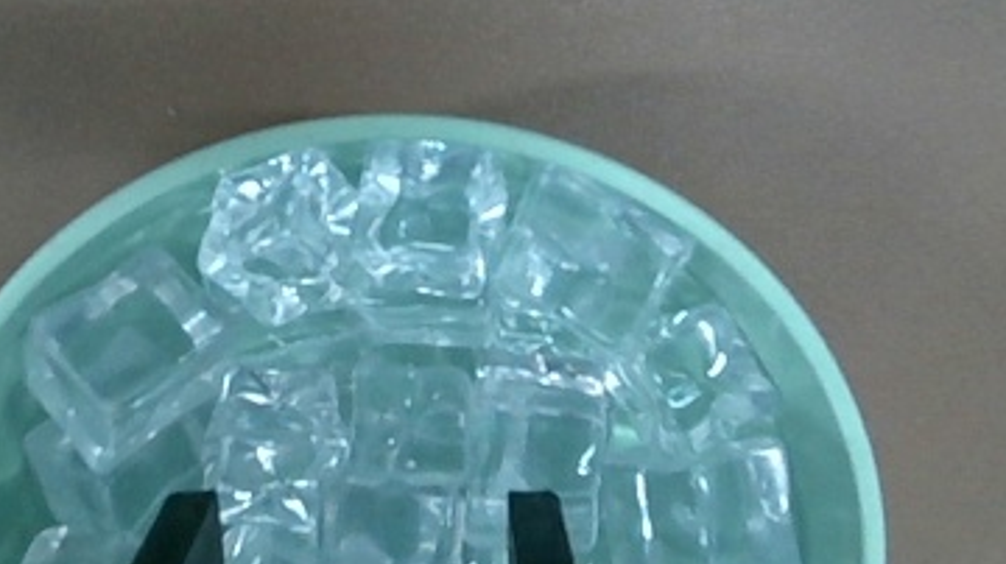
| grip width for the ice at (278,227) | 1.9 centimeters |
